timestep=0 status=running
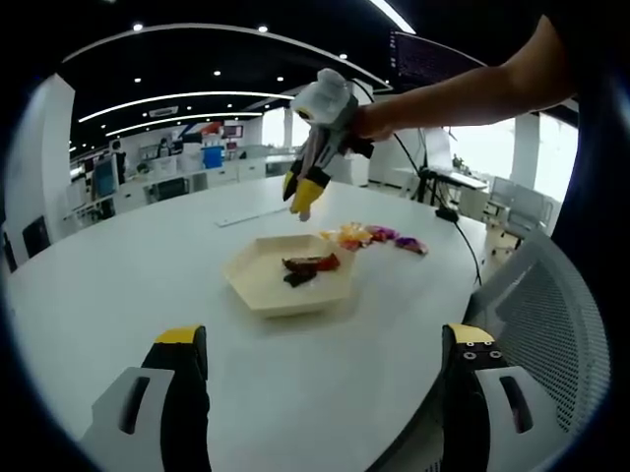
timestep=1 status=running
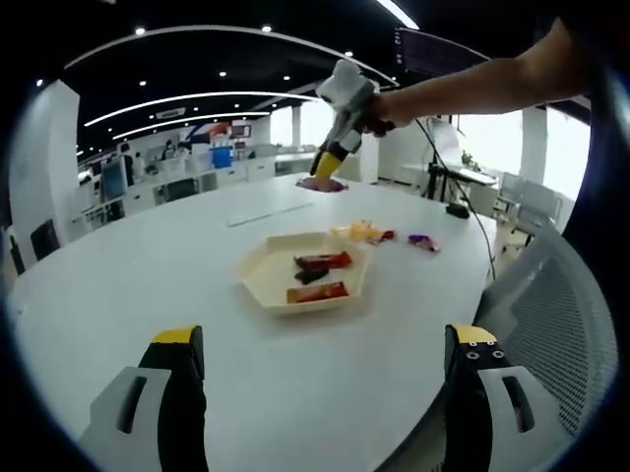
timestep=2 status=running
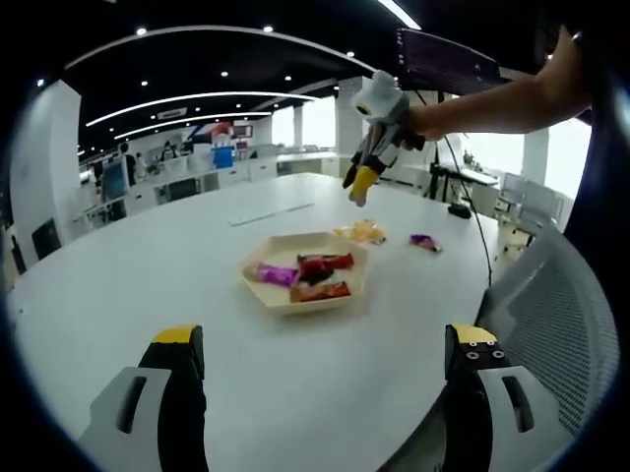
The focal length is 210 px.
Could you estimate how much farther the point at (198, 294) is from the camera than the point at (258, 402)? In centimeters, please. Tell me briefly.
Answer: Approximately 14.0 centimeters.
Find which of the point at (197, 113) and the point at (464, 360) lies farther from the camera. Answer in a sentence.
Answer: The point at (197, 113) lies farther out.
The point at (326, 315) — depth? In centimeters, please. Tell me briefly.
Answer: About 26.5 centimeters.
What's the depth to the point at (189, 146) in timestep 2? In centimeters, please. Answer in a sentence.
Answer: The point at (189, 146) in timestep 2 sits about 458.5 centimeters away.
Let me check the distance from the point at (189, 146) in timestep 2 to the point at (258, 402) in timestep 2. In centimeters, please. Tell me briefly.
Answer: Best guess: 640.8 centimeters.
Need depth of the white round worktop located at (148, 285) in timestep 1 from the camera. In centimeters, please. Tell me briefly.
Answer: 28.9 centimeters or so.
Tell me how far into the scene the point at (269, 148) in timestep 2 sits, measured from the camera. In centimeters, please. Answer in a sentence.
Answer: I'd say 364.2 centimeters.
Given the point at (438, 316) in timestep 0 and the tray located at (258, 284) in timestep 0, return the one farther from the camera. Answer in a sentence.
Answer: My answer is the tray located at (258, 284) in timestep 0.
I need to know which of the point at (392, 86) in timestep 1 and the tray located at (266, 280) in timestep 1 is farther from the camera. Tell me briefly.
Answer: The point at (392, 86) in timestep 1.
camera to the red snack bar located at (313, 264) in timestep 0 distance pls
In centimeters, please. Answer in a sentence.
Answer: I'd say 34.8 centimeters.
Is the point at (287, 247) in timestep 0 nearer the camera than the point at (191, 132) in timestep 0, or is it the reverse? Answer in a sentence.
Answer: The point at (287, 247) in timestep 0 is the nearer one.
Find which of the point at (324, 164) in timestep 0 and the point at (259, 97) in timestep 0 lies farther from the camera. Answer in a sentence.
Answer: The point at (259, 97) in timestep 0 is further away.
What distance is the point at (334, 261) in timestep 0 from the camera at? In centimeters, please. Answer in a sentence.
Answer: The camera is 36.5 centimeters from the point at (334, 261) in timestep 0.
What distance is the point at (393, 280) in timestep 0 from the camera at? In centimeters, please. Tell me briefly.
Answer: Maybe 34.1 centimeters.
